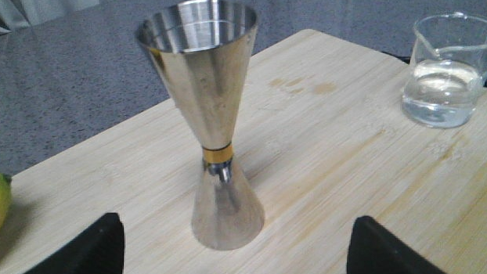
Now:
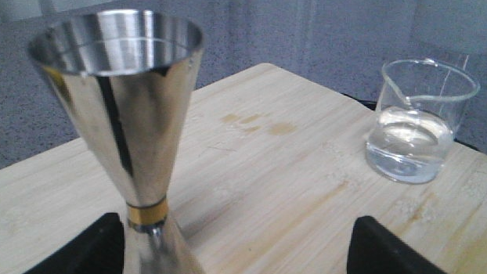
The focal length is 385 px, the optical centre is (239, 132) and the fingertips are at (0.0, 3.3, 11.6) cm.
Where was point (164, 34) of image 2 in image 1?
[227, 17]
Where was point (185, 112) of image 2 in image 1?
[243, 75]
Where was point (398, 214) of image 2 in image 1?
[430, 154]
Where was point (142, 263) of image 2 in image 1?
[215, 193]
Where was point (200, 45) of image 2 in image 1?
[256, 22]
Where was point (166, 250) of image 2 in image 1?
[233, 184]
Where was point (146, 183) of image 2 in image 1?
[218, 130]
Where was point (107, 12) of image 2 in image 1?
[185, 3]
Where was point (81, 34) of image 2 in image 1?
[168, 21]
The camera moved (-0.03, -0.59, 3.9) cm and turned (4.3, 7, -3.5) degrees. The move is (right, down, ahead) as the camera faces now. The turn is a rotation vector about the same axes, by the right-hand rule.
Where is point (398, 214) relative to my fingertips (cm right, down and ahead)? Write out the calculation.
Match in image 1: (430, 154)
Lens distortion: small
With the camera's turn undone = (430, 154) rotated by (-4.3, -7, 3.5) degrees = (373, 191)
Parallax in x = 373 - 398 = -25 px
Pixels from centre = 373 - 239 = 134 px
Depth = (focal length * move right - pixels from centre * move ahead) / parallax = (385 * (-0.03) - 134 * 3.9) / (-25) = (-11.55 - 522.6) / (-25) = -534.15 / (-25) = 21.4 cm
Right of the camera = (x - centre x) * depth / focal length = (398 - 239) * 21.4 / 385 = 8.8 cm
Down from the camera = (y - centre y) * depth / focal length = (214 - 132) * 21.4 / 385 = 4.6 cm
Offset = (right, down, depth) - fingertips = (8.8, 4.6, 21.4) - (0.0, 3.3, 11.6) = (8.8, 1.3, 9.8) cm
If I closed now, would that point be between the fingertips? no
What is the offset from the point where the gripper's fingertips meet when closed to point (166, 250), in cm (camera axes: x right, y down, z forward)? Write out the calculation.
Match in image 1: (233, 184)
Lens distortion: small
With the camera's turn undone = (233, 184) rotated by (-4.3, -7, 3.5) degrees = (181, 213)
Parallax in y = 213 - 250 = -37 px
Pixels from centre = 213 - 132 = 81 px
Depth = (focal length * move down - pixels from centre * move ahead) / parallax = (385 * (-0.59) - 81 * 3.9) / (-37) = (-227.15 - 315.9) / (-37) = -543.05 / (-37) = 14.7 cm
Right of the camera = (x - centre x) * depth / focal length = (166 - 239) * 14.7 / 385 = -2.8 cm
Down from the camera = (y - centre y) * depth / focal length = (250 - 132) * 14.7 / 385 = 4.5 cm
Offset = (right, down, depth) - fingertips = (-2.8, 4.5, 14.7) - (0.0, 3.3, 11.6) = (-2.8, 1.2, 3.1) cm
If I closed now, would that point be between the fingertips? no
